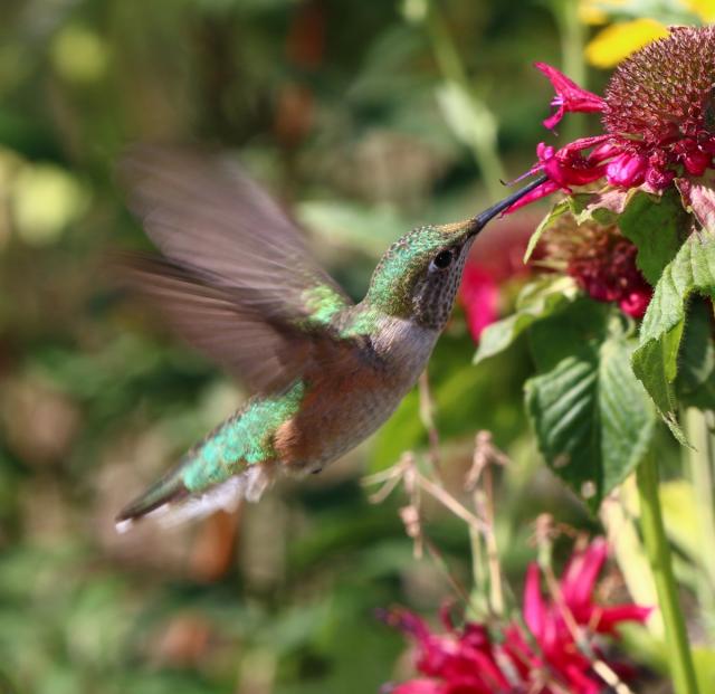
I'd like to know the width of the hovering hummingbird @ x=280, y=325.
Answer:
5.5 centimeters
